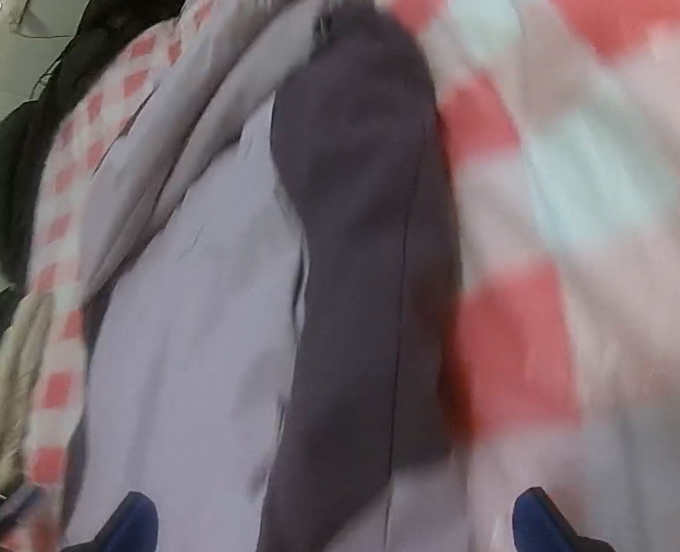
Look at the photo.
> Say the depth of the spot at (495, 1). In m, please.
Around 0.212 m.
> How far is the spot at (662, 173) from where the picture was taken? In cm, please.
Around 12.5 cm.
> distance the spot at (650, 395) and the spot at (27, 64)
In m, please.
Around 1.501 m.
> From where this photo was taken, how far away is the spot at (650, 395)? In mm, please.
Around 108 mm.
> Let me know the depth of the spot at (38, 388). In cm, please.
Around 59.8 cm.
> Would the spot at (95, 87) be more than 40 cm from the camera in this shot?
Yes.
